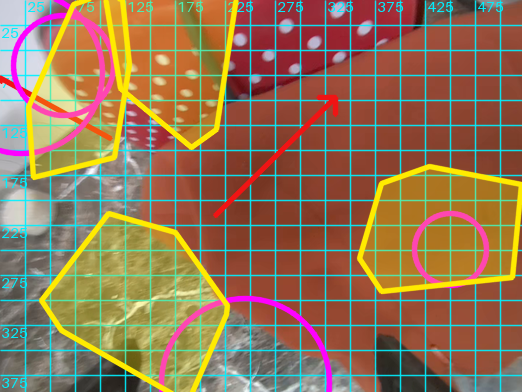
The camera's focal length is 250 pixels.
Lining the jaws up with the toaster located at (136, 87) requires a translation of 8.3 cm left and 8.3 cm up.
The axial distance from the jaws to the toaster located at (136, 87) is 11.9 cm.
